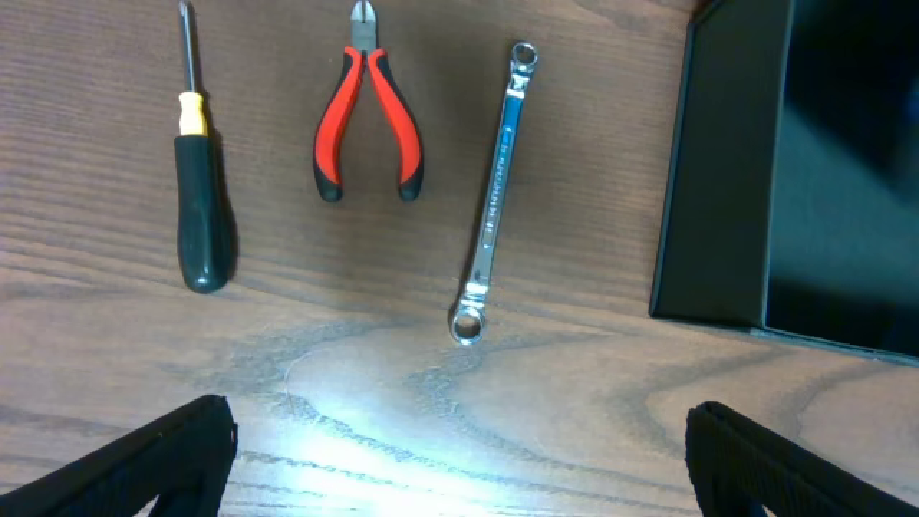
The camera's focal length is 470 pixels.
Operator question: is the container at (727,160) to the gripper's left in this view? (yes/no)
No
Where does the container lie vertically with respect to the gripper's line of approach, according to the wrist camera (cm)? Tell me briefly.
That's 1.6cm up, gripper frame.
alignment move for the screwdriver (cm)? Tell me briefly.
Move the gripper 12.5cm to the left and 0.6cm up.
Distance from the jaw tips to the wrench along the approach axis (cm)? Tell me briefly.
About 17.0cm.
